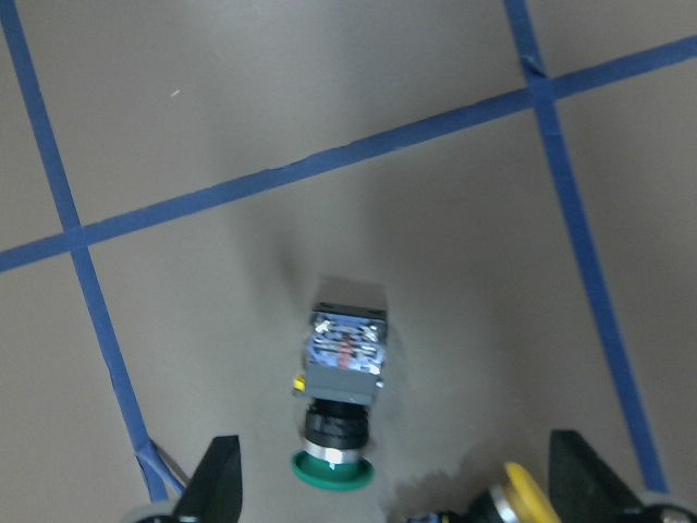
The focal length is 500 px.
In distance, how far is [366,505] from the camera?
0.829 feet

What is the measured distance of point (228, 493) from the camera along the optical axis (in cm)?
13.1

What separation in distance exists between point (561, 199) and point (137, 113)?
209 millimetres

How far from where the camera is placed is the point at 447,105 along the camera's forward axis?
238 millimetres

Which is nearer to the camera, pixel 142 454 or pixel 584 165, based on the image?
pixel 584 165

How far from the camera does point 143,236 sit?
0.828 feet

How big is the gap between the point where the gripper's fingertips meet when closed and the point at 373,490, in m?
0.108

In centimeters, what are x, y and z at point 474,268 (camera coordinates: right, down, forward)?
(5.9, 0.2, 24.2)

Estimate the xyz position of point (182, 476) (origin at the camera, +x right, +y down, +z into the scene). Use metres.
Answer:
(-0.086, 0.109, 0.258)

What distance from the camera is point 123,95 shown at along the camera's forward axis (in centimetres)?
24.9

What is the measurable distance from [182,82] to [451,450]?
22.3 cm

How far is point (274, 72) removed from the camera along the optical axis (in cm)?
24.2

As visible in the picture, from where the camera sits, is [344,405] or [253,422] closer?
[344,405]

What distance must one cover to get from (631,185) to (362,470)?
18.0cm

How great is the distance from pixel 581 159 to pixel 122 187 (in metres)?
0.222

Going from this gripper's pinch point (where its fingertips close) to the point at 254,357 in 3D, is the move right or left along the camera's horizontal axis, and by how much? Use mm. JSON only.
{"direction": "left", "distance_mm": 61}

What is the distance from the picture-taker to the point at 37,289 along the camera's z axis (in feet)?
0.846

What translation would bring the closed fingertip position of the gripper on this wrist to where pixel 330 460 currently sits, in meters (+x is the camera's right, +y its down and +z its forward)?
(-0.022, 0.028, 0.059)

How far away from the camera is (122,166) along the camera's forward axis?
251 mm

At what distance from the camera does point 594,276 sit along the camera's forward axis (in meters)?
0.238

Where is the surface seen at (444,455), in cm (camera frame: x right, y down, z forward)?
(4.6, 9.5, 24.8)

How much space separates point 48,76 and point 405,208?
0.189 meters

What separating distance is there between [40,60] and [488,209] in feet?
0.764

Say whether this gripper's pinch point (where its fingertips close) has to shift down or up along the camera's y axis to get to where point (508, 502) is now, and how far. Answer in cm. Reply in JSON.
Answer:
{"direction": "down", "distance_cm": 4.7}
